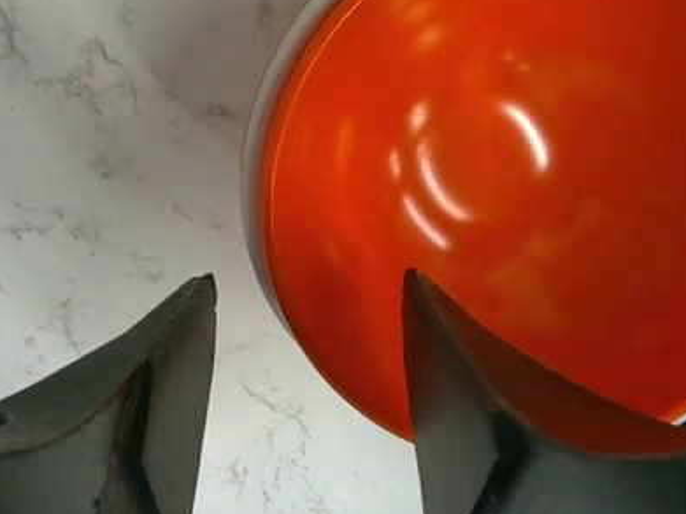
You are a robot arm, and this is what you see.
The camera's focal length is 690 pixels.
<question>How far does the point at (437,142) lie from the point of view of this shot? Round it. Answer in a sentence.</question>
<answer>Judging by eye, the point at (437,142) is 0.17 m from the camera.</answer>
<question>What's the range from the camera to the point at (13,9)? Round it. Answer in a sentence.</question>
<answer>The distance from the camera to the point at (13,9) is 0.16 m.</answer>
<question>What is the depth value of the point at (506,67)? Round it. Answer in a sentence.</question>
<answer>The camera is separated from the point at (506,67) by 0.16 m.</answer>
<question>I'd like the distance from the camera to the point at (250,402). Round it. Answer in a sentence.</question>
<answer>In camera coordinates, the point at (250,402) has a depth of 0.22 m.</answer>
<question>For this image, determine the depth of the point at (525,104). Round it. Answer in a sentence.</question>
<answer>The z-distance from the camera to the point at (525,104) is 0.16 m.</answer>
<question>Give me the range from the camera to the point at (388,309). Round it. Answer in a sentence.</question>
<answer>From the lens, the point at (388,309) is about 0.16 m away.</answer>
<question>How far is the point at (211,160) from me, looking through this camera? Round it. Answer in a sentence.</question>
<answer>The range from the camera to the point at (211,160) is 0.19 m.</answer>
